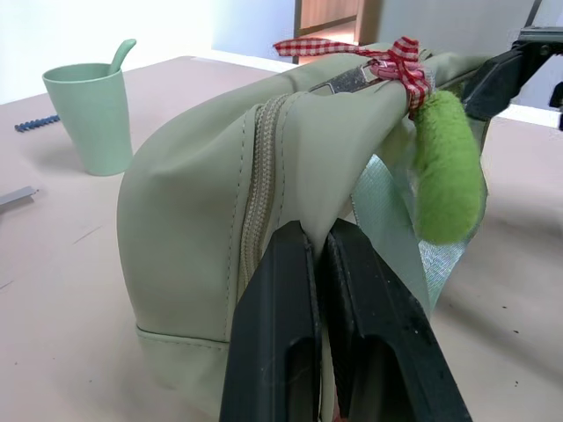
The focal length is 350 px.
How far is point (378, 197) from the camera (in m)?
0.12
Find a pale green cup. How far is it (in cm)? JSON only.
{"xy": [89, 97], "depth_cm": 32.6}
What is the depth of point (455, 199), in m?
0.10
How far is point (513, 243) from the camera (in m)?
0.30
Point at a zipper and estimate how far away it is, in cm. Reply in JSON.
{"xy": [262, 179], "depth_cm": 10.6}
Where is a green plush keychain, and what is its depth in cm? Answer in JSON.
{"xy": [438, 135], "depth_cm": 10.8}
